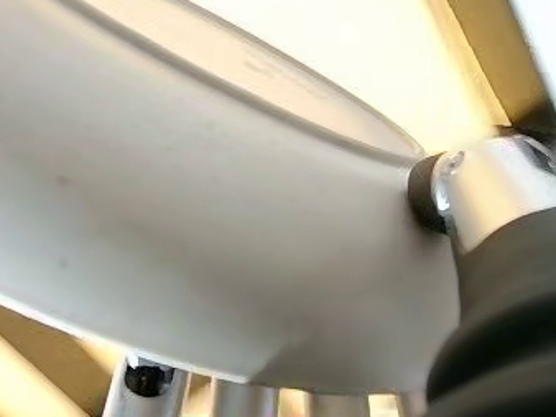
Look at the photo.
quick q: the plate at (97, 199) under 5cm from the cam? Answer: no
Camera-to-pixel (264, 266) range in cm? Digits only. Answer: 8.5
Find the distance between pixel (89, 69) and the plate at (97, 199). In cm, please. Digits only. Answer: 2.2
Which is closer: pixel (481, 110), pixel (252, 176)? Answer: pixel (252, 176)
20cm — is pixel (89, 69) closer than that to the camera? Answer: yes
